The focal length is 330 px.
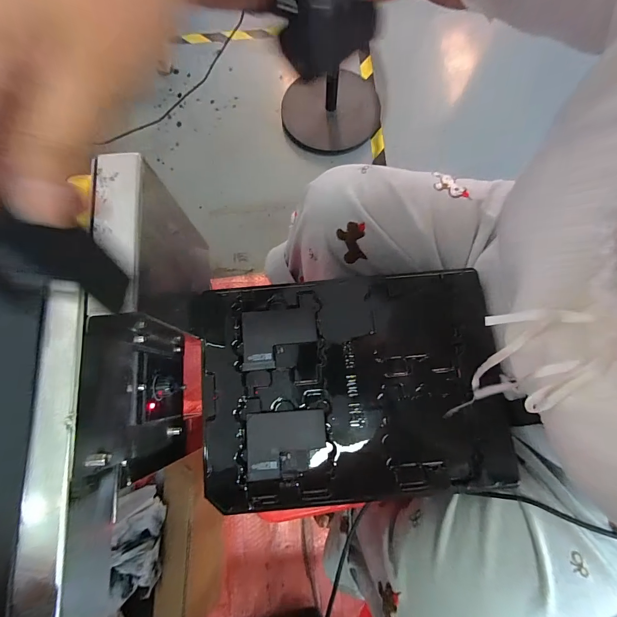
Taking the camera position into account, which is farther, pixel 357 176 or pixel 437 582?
pixel 357 176

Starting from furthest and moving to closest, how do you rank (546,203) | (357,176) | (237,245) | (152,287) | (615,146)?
(237,245) → (152,287) → (357,176) → (546,203) → (615,146)

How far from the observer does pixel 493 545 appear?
0.333 meters

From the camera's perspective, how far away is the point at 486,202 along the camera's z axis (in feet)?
1.364

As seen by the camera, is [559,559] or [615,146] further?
[559,559]

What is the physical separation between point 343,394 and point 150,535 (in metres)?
0.479

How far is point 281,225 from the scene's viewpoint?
109.4 centimetres

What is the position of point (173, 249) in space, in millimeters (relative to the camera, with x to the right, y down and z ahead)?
(-228, -100, 557)

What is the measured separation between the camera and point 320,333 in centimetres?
34.4

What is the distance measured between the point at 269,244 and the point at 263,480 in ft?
2.816

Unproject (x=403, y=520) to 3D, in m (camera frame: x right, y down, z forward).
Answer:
(0.113, 0.253, 0.394)

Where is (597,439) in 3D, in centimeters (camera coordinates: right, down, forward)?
(12.9, 5.8, 14.7)

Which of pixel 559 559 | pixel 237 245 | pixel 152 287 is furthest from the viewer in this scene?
pixel 237 245

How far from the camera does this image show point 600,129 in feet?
0.487

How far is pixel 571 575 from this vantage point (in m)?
0.301

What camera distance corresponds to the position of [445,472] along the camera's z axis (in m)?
0.312

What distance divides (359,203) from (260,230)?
69.4 centimetres

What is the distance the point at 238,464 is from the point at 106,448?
4.84 inches

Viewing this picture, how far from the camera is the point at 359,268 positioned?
485 mm

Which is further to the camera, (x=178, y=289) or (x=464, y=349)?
(x=178, y=289)

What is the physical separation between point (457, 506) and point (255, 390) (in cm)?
25.3

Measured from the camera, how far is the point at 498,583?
1.042 feet

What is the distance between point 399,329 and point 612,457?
211 millimetres
